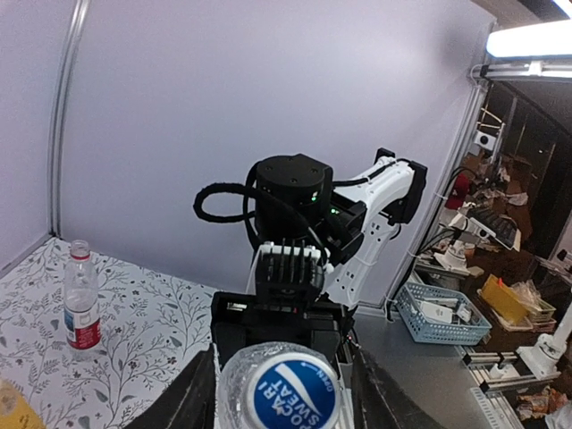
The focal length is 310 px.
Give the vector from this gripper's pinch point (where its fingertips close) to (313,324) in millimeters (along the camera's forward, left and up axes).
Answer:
(107, -20, -27)

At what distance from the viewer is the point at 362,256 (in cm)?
54.8

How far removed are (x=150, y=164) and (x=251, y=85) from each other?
309 millimetres

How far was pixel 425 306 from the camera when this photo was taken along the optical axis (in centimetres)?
82.2

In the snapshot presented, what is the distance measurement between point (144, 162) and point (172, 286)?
0.313 meters

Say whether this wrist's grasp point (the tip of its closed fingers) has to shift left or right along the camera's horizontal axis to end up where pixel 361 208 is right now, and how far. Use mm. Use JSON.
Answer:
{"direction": "right", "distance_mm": 89}

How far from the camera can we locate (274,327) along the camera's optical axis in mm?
199

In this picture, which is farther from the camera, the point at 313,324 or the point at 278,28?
the point at 278,28

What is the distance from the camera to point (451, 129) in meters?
0.696

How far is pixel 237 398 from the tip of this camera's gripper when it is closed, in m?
0.020

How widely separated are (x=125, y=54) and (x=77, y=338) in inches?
24.44

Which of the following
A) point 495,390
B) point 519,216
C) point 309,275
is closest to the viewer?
point 309,275

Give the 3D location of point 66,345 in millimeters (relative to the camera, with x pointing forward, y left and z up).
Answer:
(424, 397, -247)

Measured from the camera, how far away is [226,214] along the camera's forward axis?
746 mm

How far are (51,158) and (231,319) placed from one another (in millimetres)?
764

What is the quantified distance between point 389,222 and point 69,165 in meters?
0.802

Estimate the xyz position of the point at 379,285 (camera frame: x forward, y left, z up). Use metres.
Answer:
(0.847, -0.282, -0.220)

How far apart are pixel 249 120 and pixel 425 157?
0.451 m

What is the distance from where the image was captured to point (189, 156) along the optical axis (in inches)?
27.43

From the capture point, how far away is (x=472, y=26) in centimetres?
59.5

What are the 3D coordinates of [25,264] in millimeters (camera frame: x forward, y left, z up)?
(546, 621, -131)

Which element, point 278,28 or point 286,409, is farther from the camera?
point 278,28

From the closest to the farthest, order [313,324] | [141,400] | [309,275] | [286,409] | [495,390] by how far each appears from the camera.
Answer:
[286,409] → [309,275] → [313,324] → [141,400] → [495,390]

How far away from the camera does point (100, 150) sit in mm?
678

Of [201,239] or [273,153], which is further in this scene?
[201,239]

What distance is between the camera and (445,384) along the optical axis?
60.0 centimetres

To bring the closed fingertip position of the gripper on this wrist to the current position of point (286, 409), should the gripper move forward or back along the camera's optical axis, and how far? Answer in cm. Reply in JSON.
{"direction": "back", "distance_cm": 1.8}
